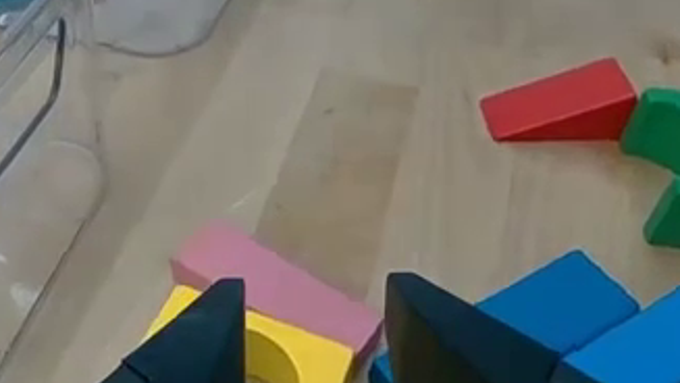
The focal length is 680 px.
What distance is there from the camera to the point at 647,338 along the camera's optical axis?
22.8 centimetres

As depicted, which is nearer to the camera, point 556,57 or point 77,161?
point 77,161

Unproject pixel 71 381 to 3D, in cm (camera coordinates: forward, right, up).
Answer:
(21.0, -8.8, -6.2)

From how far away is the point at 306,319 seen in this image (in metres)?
0.218

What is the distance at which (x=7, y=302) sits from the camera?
8.92 inches

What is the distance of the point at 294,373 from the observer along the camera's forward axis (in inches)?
7.63

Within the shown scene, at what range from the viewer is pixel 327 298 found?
0.735 feet

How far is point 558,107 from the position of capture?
0.306 meters

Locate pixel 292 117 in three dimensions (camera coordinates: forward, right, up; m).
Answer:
(0.308, -0.023, 0.034)

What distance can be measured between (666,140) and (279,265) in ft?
0.566

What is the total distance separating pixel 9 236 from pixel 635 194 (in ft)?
0.820

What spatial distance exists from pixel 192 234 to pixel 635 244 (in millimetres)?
169

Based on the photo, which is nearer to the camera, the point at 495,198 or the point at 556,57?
the point at 495,198

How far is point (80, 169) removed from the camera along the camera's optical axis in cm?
27.3

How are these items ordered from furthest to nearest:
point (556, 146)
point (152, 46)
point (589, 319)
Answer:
point (152, 46)
point (556, 146)
point (589, 319)

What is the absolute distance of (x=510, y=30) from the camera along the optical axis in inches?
14.38

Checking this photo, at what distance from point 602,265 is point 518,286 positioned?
0.144ft

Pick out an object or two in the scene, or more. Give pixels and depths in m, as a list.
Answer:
- yellow arched block (296, 377): 0.192 m
- pink block (275, 288): 0.224 m
